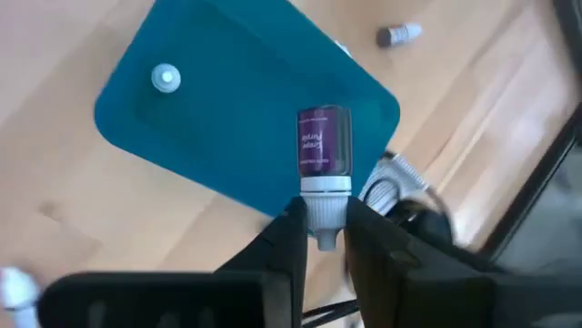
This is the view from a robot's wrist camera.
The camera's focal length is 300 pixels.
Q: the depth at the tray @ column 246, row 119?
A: Somewhere near 25.0 cm.
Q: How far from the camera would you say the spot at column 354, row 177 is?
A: Approximately 24.6 cm.
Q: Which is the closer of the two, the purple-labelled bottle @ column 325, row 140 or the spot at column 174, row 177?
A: The purple-labelled bottle @ column 325, row 140 is closer.
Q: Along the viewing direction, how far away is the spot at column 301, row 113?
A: Its depth is about 10.1 cm.
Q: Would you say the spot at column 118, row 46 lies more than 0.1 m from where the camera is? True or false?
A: true
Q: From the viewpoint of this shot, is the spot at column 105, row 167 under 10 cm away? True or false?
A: false
